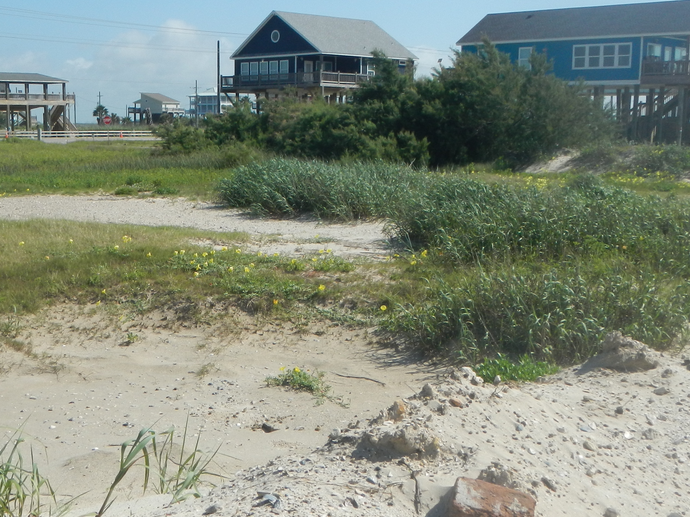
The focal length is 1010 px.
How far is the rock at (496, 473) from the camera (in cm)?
262.0
